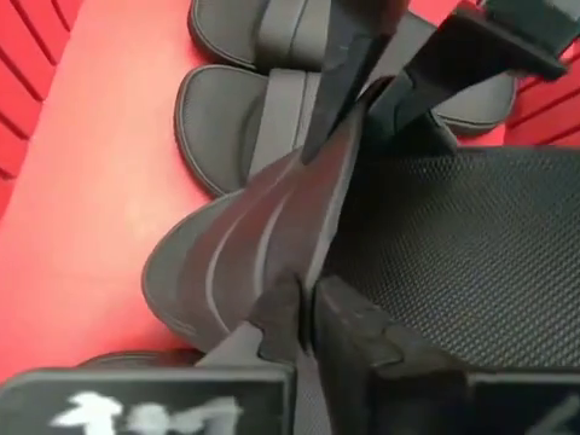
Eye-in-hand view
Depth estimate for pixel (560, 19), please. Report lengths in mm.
91 millimetres or so.

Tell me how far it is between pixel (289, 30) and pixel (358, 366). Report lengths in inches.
Somewhere around 10.6 inches.

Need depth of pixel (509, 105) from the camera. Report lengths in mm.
351 millimetres from the camera.

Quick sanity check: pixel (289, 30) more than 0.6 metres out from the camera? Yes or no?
no

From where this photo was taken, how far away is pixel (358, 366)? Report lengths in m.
0.064 metres.

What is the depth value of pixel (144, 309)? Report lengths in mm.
268 millimetres from the camera.

